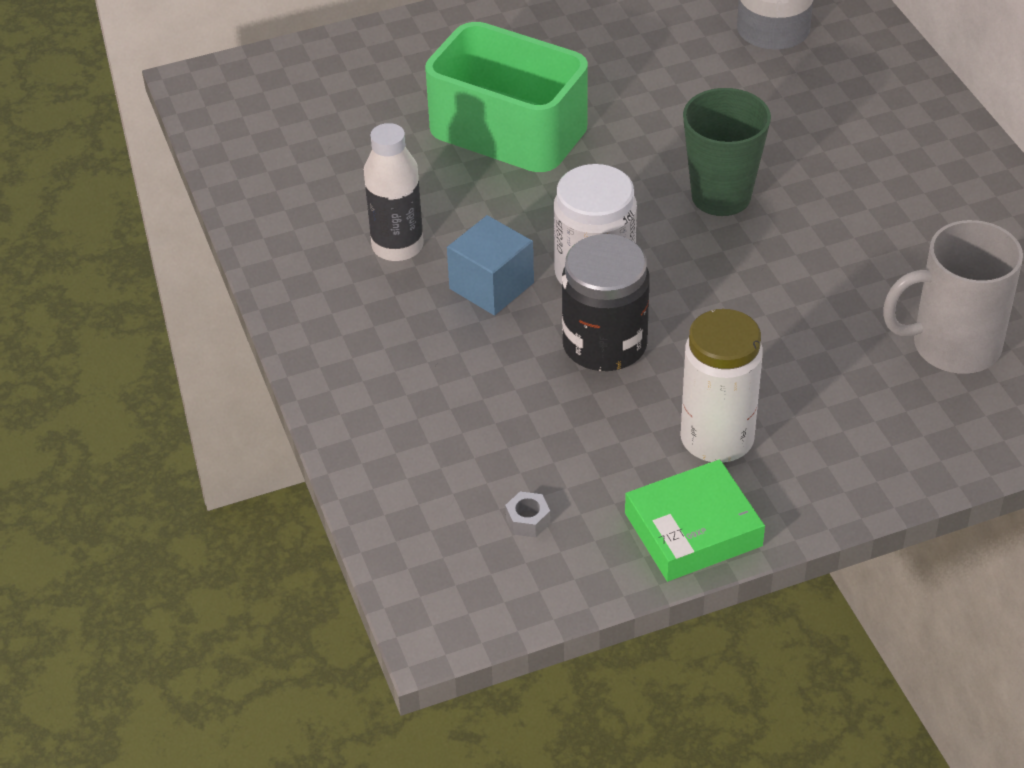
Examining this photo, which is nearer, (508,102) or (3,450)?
(508,102)

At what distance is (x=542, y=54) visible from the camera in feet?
6.352

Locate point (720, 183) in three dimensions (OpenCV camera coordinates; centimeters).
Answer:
(19.3, -18.5, 183.3)

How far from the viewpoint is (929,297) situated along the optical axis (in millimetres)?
1692

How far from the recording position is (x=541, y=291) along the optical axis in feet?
5.930

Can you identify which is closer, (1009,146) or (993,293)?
(993,293)

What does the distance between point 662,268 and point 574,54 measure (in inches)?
9.64

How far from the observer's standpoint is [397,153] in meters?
1.760

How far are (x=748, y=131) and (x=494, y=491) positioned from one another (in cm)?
45.4

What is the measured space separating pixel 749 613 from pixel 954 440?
106.7 centimetres

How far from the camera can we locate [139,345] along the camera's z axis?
3082mm

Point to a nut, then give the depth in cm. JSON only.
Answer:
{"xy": [526, 505], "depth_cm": 162.7}

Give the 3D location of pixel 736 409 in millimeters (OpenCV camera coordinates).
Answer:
(182, 21, 1609)

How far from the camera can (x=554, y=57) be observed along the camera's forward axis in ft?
6.334

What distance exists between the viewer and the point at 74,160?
338.6cm

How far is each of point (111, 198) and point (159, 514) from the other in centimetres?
70.1

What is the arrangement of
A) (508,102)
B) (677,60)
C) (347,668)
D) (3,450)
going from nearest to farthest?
(508,102), (677,60), (347,668), (3,450)

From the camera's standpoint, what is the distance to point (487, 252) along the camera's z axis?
1.765m
